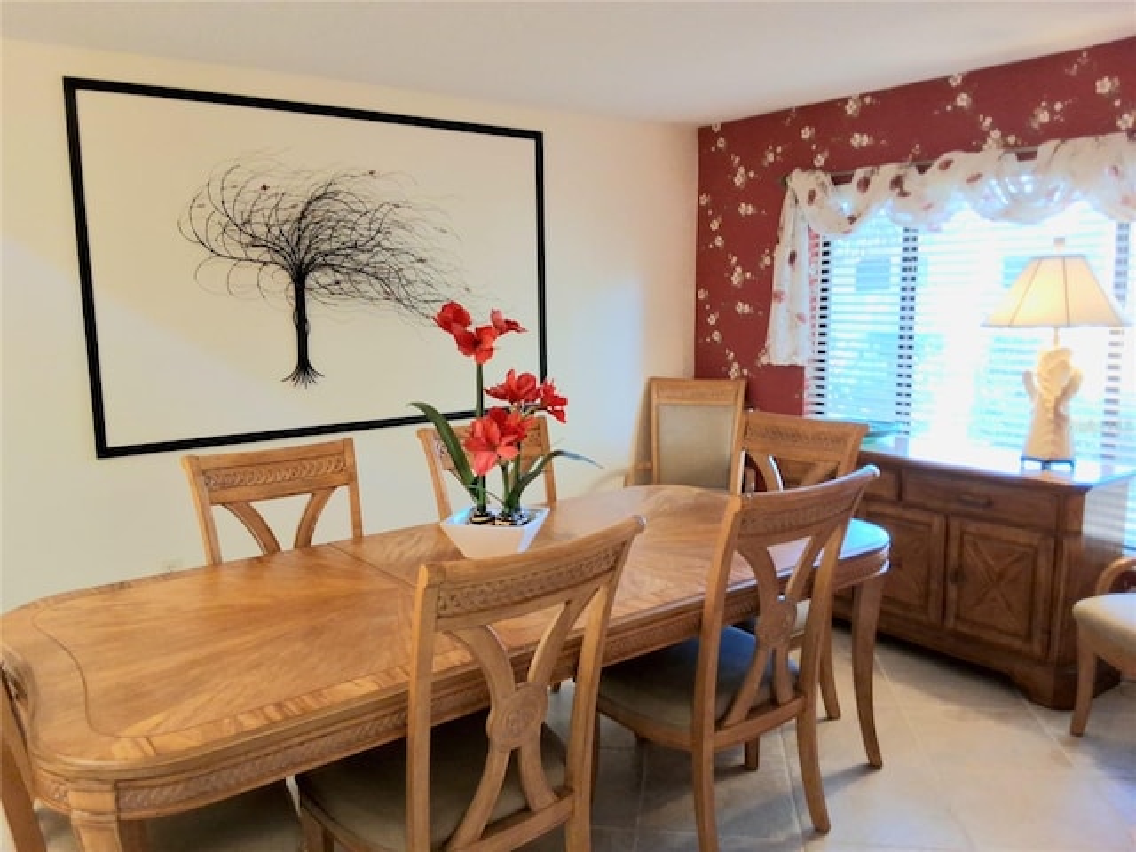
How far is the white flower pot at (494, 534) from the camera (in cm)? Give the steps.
Edges: (439, 524), (545, 521)
True size ≈ 25.7 cm
Size in the image = √((545 − 439)² + (524 − 521)²) = 106 px
Focal length ≈ 850 px
Distance = focal length × true size / size in the image = 850 × 25.7 / 106 = 206.1 cm
